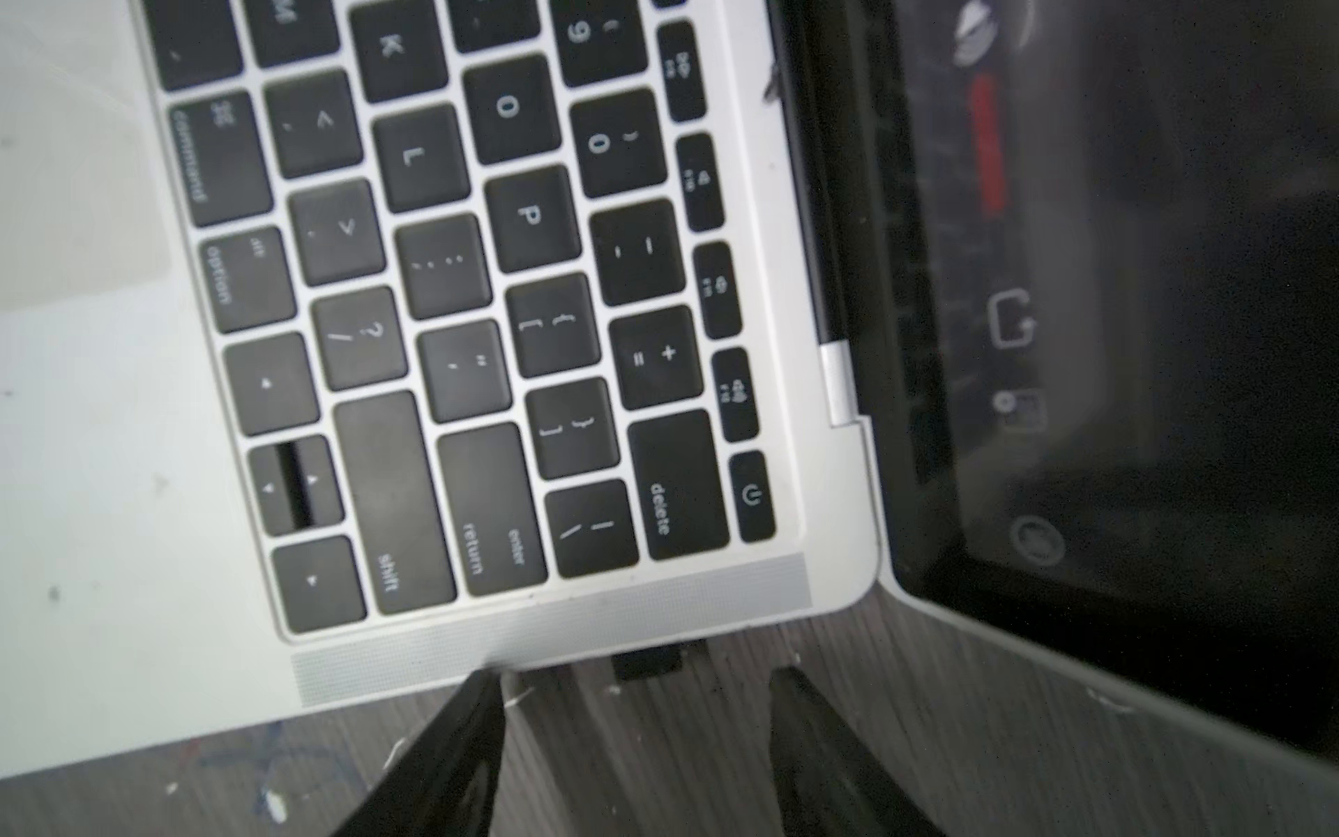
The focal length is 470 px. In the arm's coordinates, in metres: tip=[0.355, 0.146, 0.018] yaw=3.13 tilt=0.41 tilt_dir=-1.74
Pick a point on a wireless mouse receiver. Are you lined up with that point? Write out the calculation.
Wireless mouse receiver: at (646, 662)
Where the gripper would land: (646, 680)
Offset right in the picture ≈ 0.000 m
Offset up in the picture ≈ 0.003 m
Picture right, in the arm's axes = (cos(yaw), sin(yaw)) = (cos(3.13), sin(3.13)) = (-1.000, 0.012)
Picture up, in the arm's axes = (-sin(yaw), cos(yaw)) = (-0.012, -1.000)
Move = offset right * picture right + offset up * picture up = 0.000 * (-1.000, 0.012) + 0.003 * (-0.012, -1.000) = (0.000, -0.003) m
Goal = tip + move = (0.355, 0.146) + (0.000, -0.003) = (0.355, 0.143) m
Distance to move = sqrt(0.000^2 + (-0.003)^2) = 0.003 m
Lined up (within 0.02 m)? 0.003 < 0.02, so yes
